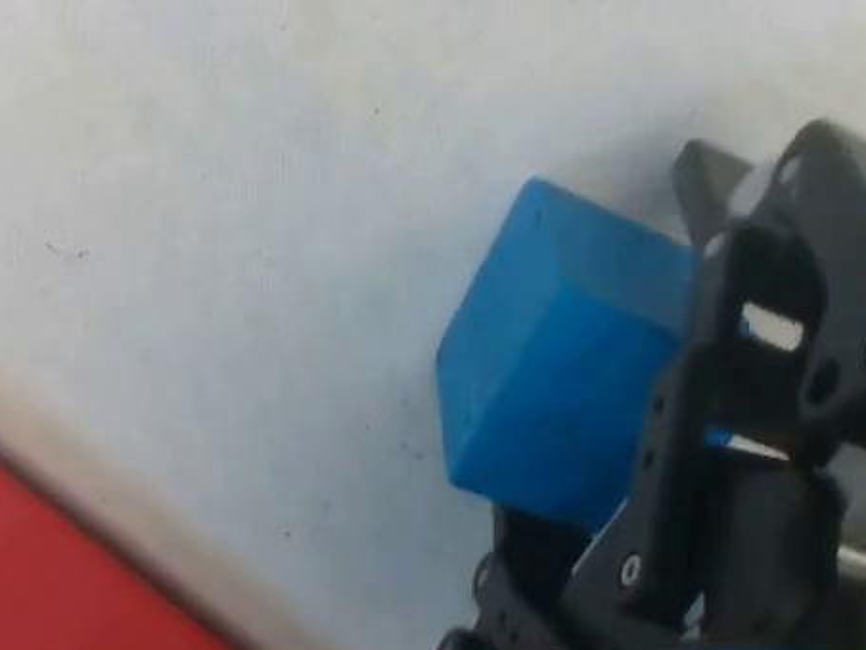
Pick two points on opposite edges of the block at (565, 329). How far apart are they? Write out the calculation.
Real size ~ 6.5 cm
Endpoints: (500, 505), (609, 212)
Size in the image = sqrt((609 - 500)**2 + (505 - 212)**2) = 313 px
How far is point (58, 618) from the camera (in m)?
0.310
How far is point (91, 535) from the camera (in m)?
0.294
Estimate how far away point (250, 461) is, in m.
0.284
